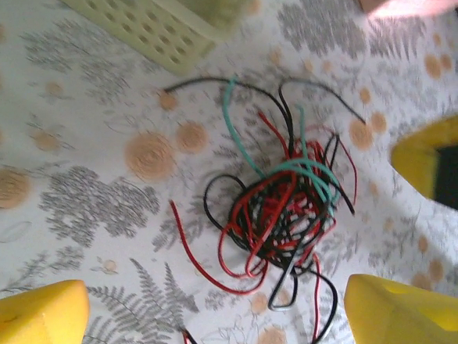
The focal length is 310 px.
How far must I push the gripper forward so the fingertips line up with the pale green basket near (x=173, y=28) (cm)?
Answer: Around 17.1 cm forward.
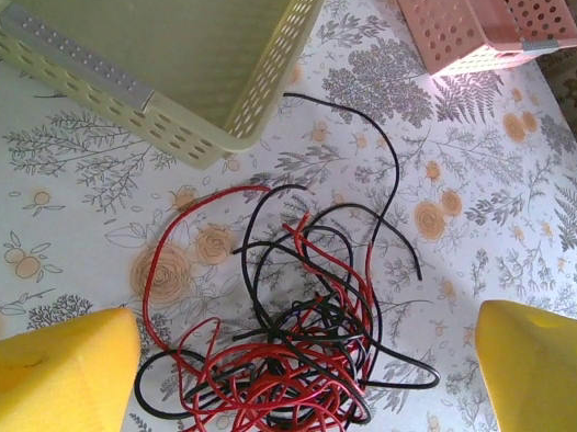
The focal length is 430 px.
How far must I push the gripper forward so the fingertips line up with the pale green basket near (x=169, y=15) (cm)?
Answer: Around 29.4 cm forward.
